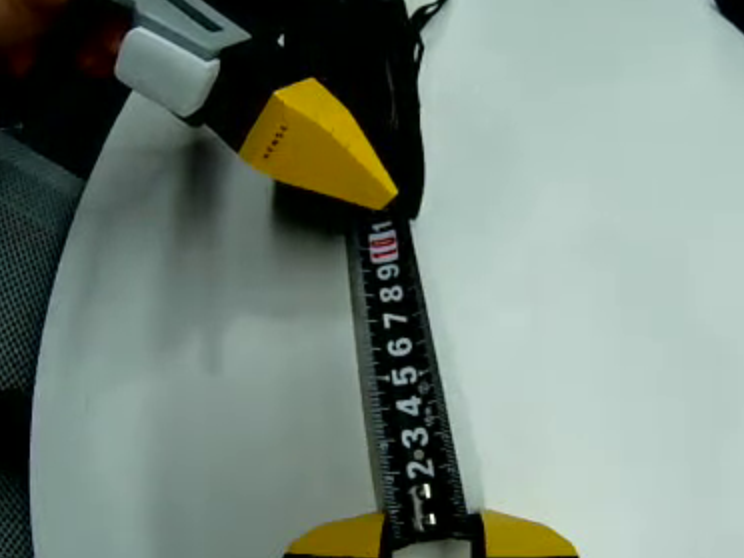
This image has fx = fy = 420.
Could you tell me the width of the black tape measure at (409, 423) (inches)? Around 1 inch.
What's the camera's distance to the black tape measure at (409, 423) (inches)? Around 5 inches.
